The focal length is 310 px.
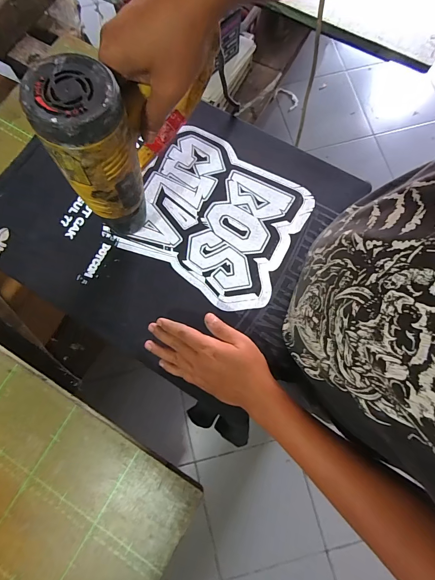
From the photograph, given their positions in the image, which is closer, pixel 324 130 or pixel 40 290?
pixel 40 290

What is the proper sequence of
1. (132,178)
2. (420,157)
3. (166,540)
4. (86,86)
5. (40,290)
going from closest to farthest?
(86,86)
(132,178)
(166,540)
(40,290)
(420,157)

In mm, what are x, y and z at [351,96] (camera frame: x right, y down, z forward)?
(688, -1000, 1556)

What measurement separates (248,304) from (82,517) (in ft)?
1.112

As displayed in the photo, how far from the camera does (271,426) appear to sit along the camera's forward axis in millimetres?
368

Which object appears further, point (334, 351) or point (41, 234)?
point (41, 234)

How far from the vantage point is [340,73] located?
155.2 centimetres

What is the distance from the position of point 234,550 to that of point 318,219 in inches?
54.00

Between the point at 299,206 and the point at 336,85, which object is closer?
the point at 299,206

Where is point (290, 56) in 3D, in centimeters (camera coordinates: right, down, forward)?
(30.3, -97.9, 124.9)

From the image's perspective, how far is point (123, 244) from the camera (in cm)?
45.9

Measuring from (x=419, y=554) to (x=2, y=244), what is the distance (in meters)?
0.602

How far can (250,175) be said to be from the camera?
478 millimetres

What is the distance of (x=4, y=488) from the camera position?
40.6 centimetres

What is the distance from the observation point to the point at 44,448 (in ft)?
1.358

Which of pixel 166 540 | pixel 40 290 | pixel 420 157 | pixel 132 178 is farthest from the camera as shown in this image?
pixel 420 157

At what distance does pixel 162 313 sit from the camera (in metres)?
0.440

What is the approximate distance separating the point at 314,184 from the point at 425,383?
34.2cm

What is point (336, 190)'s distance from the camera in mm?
467

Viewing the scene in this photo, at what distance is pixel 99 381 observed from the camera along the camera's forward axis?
109.6 cm

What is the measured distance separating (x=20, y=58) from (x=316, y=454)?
30.55 inches

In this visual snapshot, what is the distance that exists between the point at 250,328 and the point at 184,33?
13.08 inches

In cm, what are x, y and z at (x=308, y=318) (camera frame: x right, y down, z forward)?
(9.8, 3.0, 34.3)
